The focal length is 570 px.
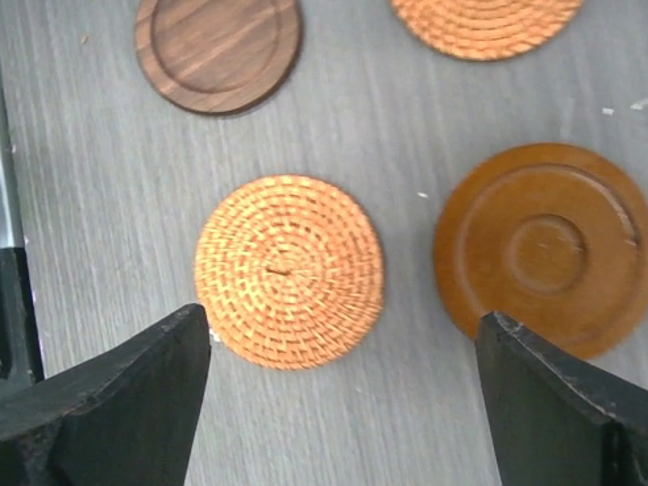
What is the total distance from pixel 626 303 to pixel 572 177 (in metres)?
0.066

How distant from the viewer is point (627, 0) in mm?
281

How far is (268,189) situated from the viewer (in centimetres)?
29.6

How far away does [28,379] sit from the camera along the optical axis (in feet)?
1.027

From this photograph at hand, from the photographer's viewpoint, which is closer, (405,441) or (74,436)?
(74,436)

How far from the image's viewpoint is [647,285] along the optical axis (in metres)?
0.264

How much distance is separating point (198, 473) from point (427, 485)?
0.392 ft

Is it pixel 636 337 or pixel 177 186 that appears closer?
pixel 636 337

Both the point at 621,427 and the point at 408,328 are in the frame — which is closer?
the point at 621,427

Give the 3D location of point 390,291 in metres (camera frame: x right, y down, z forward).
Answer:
(0.034, 0.025, 0.291)

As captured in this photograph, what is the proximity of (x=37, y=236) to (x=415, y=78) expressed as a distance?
0.221 m

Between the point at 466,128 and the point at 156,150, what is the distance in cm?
16.5

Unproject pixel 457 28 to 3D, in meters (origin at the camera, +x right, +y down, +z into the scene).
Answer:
(0.068, -0.109, 0.288)

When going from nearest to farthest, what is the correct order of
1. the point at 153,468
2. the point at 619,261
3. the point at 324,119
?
the point at 153,468 → the point at 619,261 → the point at 324,119

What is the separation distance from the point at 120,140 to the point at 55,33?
0.236 feet

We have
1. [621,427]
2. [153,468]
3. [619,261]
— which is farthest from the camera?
[619,261]

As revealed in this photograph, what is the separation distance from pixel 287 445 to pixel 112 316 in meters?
0.116

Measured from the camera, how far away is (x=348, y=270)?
289 mm

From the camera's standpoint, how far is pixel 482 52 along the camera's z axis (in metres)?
0.286

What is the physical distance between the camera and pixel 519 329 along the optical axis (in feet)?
0.411

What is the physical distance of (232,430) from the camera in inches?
11.73

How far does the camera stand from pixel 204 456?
0.299m

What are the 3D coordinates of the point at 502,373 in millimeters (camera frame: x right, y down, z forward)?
(40, 29, 124)
